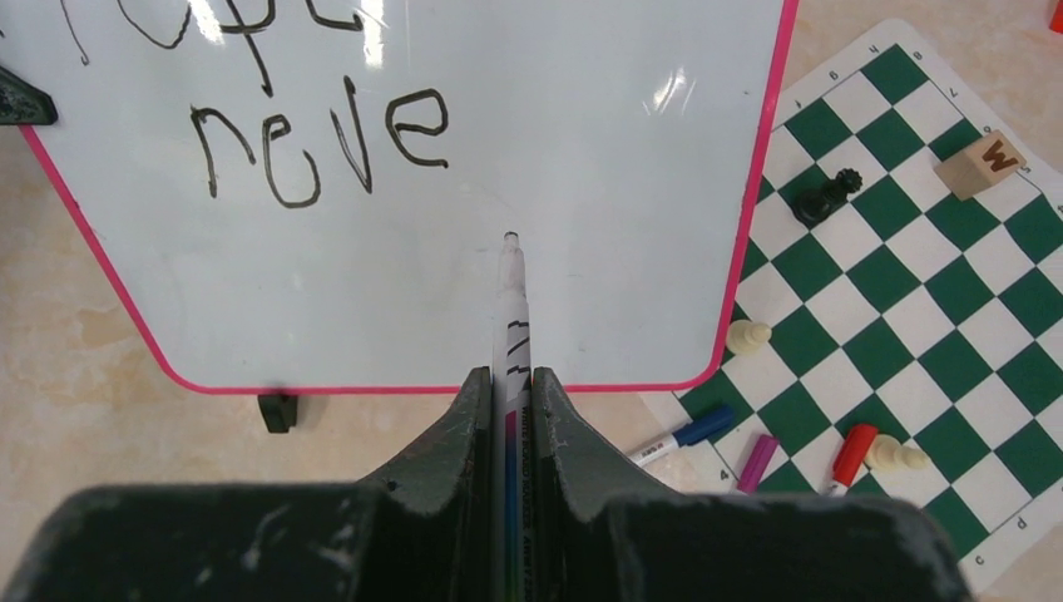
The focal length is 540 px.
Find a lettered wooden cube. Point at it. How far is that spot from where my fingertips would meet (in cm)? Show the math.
Where the fingertips would meet: pixel (517, 380), depth ≈ 14.9 cm
Lettered wooden cube: pixel (982, 167), depth ≈ 35.6 cm
Forward = object depth - fingertip depth = 35.6 - 14.9 = 20.7 cm
Right of the fingertips ≈ 30.3 cm
Down from the fingertips ≈ -11.2 cm
Straight-line distance = √(forward² + right² + down²) = √(20.7² + 30.3² + (-11.2)²) = 38.4 cm
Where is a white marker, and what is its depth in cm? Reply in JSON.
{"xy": [512, 315], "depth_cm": 14.8}
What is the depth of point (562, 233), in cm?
28.0
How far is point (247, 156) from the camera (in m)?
0.259
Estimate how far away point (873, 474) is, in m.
0.351
